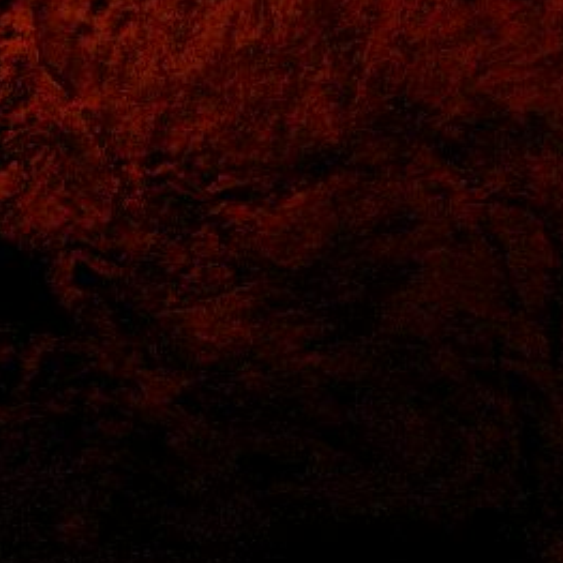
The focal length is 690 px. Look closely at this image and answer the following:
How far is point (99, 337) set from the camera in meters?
2.56

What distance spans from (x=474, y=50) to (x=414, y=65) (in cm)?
17

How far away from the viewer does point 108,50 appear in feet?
6.72

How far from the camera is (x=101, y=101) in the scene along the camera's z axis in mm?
2116

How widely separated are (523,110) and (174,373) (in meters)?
1.40

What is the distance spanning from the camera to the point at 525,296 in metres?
2.32

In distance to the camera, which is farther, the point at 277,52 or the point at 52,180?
the point at 52,180

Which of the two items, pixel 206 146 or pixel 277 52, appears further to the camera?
pixel 206 146

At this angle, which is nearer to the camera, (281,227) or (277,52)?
(277,52)

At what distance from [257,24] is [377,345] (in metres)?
1.10

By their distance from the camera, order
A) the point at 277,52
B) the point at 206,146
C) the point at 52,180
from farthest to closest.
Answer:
the point at 52,180, the point at 206,146, the point at 277,52

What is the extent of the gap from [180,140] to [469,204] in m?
0.94

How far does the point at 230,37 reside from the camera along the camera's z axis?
6.73 ft

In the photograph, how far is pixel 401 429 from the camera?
8.13 feet

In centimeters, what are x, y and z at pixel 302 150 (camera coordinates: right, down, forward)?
(5, -38, 212)

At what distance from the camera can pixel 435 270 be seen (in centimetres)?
238

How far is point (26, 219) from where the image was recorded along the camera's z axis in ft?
7.71

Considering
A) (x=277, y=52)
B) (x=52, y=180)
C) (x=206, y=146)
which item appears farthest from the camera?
(x=52, y=180)

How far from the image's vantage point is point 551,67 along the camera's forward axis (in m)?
2.13

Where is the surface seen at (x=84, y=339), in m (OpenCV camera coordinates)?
(-0.77, 0.23, 2.56)

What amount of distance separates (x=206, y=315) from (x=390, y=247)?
0.65 meters

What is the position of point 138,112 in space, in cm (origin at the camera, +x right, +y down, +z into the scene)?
(-45, -51, 211)

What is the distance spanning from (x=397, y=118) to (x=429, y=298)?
0.62m
